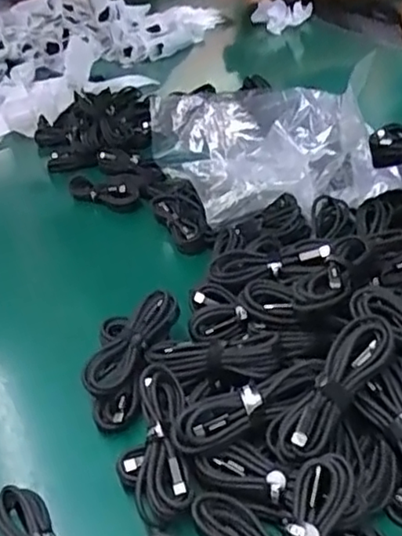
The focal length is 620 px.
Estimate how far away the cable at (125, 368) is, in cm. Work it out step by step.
Endpoints: (159, 290), (101, 432)
Physical size ≈ 12.4 cm
Apparent size = √((159 − 101)² + (432 − 290)²) = 153 px
Distance from the camera = focal length × physical size / apparent size = 620 × 12.4 / 153 = 50.2 cm
